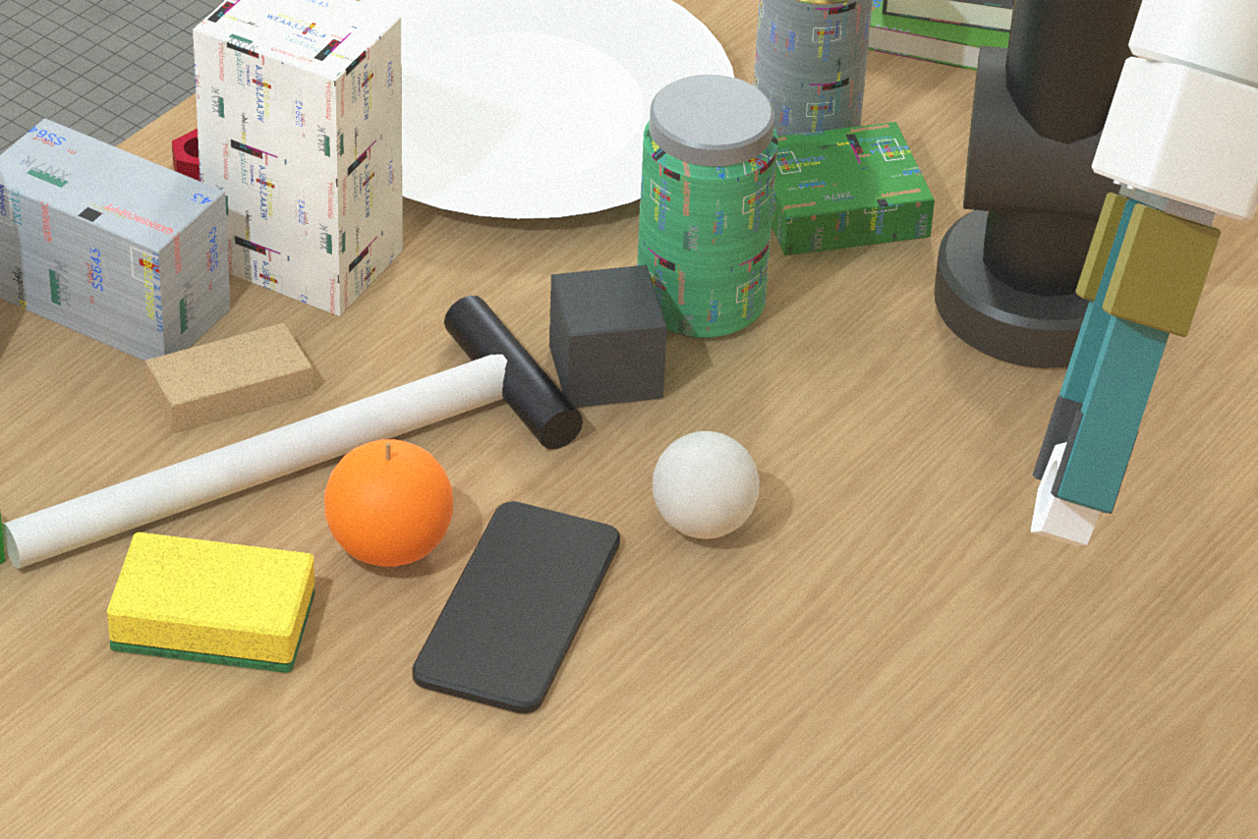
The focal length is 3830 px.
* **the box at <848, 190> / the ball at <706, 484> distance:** 0.29m.
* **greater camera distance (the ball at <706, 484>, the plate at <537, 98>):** The plate.
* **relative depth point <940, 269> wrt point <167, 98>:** -1.69m.
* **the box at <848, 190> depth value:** 2.22m.
